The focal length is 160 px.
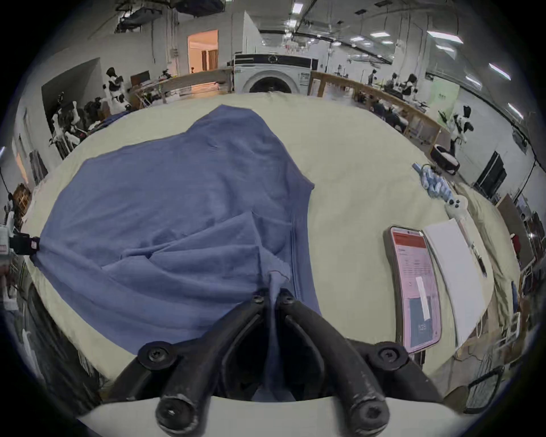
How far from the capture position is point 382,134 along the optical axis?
0.447 m

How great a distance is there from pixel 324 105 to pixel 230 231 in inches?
28.23

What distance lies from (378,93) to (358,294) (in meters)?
1.543

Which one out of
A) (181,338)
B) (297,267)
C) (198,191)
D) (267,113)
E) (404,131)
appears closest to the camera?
(181,338)

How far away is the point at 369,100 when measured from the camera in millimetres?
3749

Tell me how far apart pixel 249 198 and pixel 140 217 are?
138 millimetres

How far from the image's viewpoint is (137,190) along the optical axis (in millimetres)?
201

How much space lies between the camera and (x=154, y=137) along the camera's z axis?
1.067 feet

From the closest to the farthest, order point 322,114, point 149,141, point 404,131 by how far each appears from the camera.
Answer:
point 149,141
point 322,114
point 404,131

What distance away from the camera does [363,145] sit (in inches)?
13.48

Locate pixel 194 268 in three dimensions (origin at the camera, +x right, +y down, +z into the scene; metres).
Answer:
(-0.066, 0.042, 0.123)

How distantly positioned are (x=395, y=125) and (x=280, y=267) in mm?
4272

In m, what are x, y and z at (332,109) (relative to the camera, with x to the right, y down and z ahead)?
(0.244, -0.447, 0.540)

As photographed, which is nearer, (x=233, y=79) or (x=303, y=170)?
(x=303, y=170)

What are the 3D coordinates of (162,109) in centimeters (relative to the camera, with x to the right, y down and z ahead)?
(-55.5, -54.9, 56.7)

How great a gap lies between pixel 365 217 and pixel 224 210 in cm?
18.2

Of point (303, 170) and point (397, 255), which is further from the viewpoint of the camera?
point (303, 170)

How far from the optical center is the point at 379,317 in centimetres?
12.0

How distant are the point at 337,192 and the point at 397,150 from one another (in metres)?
0.376

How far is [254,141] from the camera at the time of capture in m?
0.276

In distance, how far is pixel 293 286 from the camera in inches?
4.93

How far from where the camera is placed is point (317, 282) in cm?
14.4

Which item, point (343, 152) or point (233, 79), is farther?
point (233, 79)
